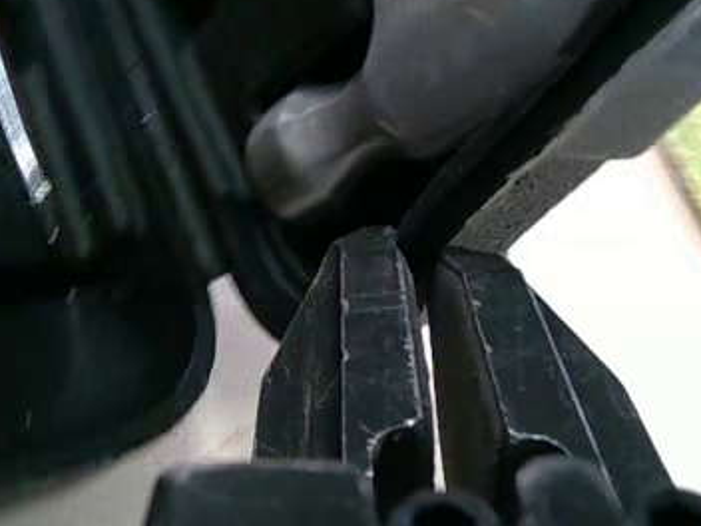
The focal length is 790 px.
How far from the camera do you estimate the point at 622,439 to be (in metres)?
0.07

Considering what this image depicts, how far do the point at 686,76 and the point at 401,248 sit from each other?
4.2 cm

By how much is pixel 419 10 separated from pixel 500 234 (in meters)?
0.03

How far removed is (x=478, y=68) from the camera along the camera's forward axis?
9.4 centimetres

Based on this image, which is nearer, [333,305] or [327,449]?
[327,449]

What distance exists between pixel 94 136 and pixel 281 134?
0.132 ft

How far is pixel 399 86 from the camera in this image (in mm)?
104

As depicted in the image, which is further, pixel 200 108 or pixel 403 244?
pixel 200 108

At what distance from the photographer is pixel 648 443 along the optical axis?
0.216 ft

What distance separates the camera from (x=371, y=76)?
109 millimetres

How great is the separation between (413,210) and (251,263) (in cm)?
4.5

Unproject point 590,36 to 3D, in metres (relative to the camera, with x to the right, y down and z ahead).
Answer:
(0.026, -0.025, 0.085)

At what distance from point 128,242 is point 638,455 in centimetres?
10.2

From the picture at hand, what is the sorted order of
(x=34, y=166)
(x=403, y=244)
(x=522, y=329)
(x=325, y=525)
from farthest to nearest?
(x=34, y=166)
(x=403, y=244)
(x=522, y=329)
(x=325, y=525)

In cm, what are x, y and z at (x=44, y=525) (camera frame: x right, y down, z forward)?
(-4.5, 3.9, 11.6)

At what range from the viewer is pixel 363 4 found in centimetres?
11.4

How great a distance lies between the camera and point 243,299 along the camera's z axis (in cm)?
14.5

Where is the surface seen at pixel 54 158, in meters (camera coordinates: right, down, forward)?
(-0.053, -0.019, 0.141)

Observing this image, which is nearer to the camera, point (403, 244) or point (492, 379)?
point (492, 379)

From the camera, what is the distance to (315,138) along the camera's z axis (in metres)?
0.12

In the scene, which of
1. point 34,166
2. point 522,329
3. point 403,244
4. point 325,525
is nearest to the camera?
point 325,525

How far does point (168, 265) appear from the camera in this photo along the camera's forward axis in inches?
5.64
